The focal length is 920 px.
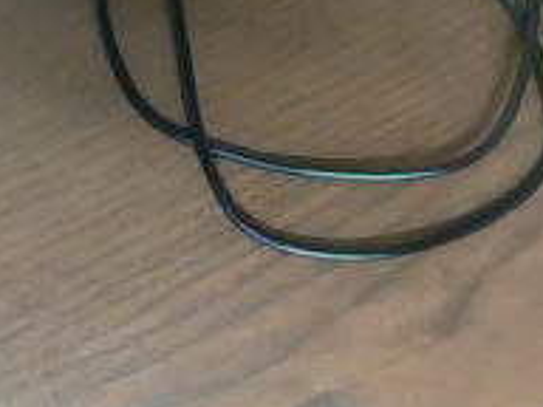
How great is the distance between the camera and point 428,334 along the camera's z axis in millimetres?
315

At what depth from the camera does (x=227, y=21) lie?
32.1 cm

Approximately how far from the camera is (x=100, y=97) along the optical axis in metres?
0.310

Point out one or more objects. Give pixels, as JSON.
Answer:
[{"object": "thin black cable", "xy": [210, 168]}]

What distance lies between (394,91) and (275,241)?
0.068 m

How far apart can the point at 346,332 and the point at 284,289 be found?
0.025 m

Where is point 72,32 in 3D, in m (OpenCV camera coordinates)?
(-0.069, -0.059, 0.312)

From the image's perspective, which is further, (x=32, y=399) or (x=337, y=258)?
(x=337, y=258)

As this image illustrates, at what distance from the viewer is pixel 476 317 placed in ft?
1.046

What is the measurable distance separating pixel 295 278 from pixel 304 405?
0.042 meters

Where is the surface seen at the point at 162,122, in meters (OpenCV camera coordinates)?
(-0.037, -0.027, 0.310)

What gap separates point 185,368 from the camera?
0.300 metres

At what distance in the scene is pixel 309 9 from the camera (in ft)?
1.072

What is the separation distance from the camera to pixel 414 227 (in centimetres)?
32.0

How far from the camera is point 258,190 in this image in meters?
0.313

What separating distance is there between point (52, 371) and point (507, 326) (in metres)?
0.153
